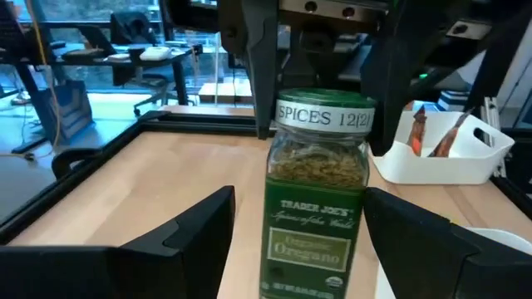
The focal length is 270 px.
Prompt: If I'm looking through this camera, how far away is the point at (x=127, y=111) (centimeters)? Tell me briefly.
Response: In camera coordinates, the point at (x=127, y=111) has a depth of 307.0 centimeters.

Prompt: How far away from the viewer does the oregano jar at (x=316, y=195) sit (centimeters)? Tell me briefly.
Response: Measured from the camera, the oregano jar at (x=316, y=195) is 11.0 centimeters away.

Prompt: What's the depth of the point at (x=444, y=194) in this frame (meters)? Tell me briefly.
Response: The distance from the camera to the point at (x=444, y=194) is 0.439 meters.

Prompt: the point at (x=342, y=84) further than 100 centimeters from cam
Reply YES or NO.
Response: NO

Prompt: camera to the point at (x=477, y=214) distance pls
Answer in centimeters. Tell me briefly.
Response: The point at (x=477, y=214) appears at a camera distance of 39.6 centimeters.

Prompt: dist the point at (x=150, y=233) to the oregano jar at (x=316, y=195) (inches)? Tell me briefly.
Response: The estimated distance from the oregano jar at (x=316, y=195) to the point at (x=150, y=233) is 2.6 inches.

